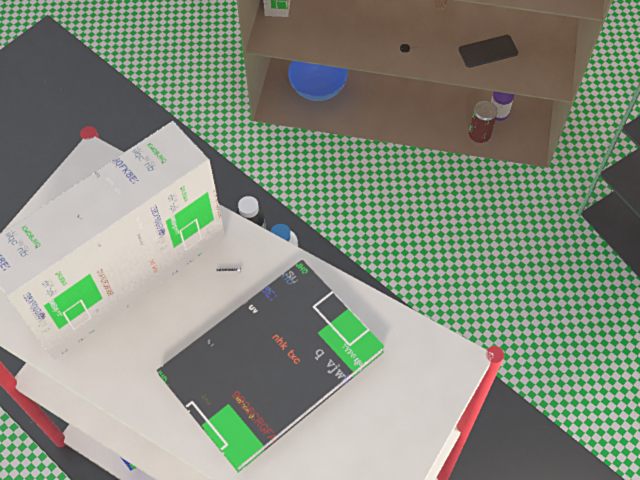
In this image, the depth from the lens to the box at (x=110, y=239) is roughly 82.7cm.
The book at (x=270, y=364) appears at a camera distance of 89.4cm.
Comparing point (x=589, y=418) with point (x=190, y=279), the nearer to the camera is point (x=190, y=279).
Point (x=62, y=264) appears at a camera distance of 80.4cm.
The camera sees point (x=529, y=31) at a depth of 252.9cm.
